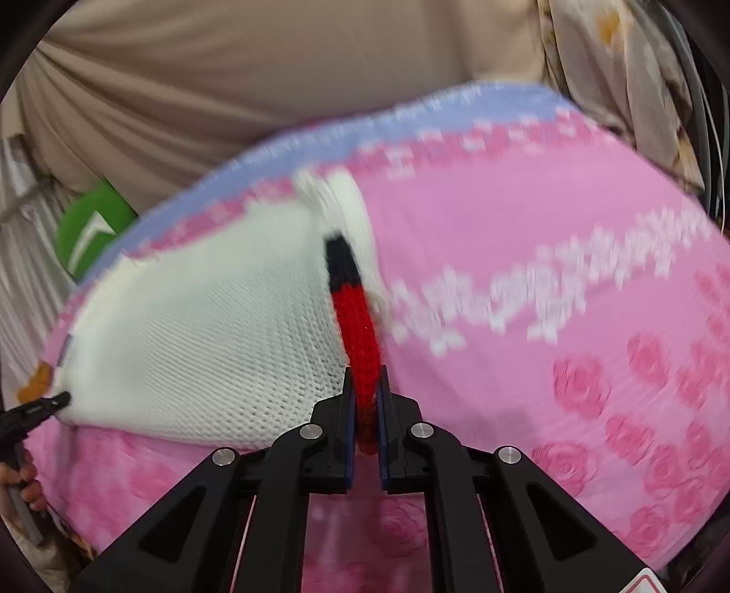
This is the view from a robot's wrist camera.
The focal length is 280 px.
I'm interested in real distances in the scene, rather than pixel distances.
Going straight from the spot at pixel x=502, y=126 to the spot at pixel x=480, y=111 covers 6.9 cm.
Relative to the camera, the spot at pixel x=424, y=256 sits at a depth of 20.6 cm.
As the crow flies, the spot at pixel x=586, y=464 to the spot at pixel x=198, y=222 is 54.5 cm.
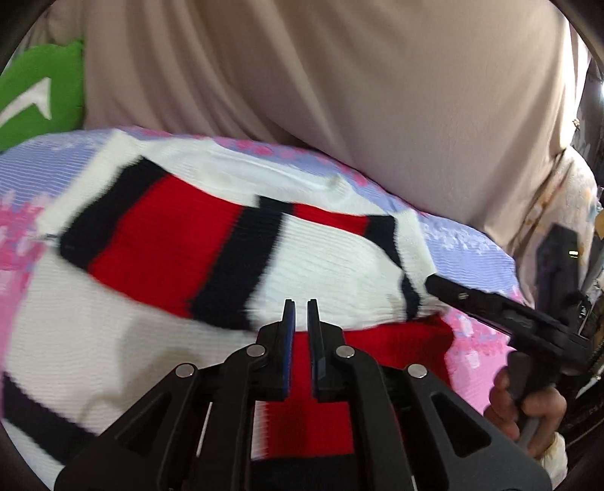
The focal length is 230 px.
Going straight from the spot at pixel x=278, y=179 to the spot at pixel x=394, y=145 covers 24.4 cm.
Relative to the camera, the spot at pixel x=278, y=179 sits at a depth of 32.2 cm.
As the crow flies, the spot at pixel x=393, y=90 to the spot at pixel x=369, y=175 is 19.8 cm.
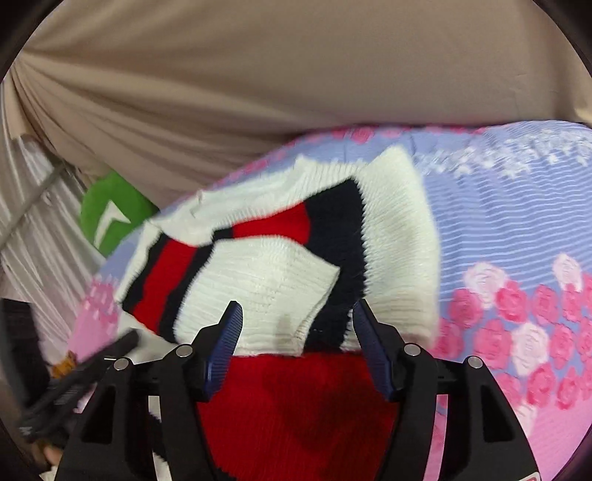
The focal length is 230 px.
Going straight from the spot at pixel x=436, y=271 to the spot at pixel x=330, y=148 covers 25.9 cm.
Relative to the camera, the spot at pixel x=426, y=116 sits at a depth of 26.3 cm.
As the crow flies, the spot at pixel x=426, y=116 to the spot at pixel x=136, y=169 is 69.8 cm.
